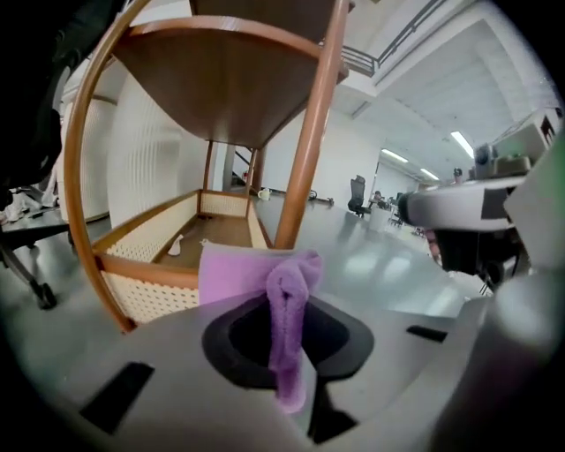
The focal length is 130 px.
depth order the surface at x=250, y=138 vs the surface at x=357, y=148 - farther: the surface at x=357, y=148
the surface at x=210, y=131 camera distance: 0.35 m
range to the surface at x=395, y=187: 4.85 m
the surface at x=297, y=116 camera depth: 2.66 m
closest between the surface at x=360, y=201 and the surface at x=380, y=233: the surface at x=380, y=233
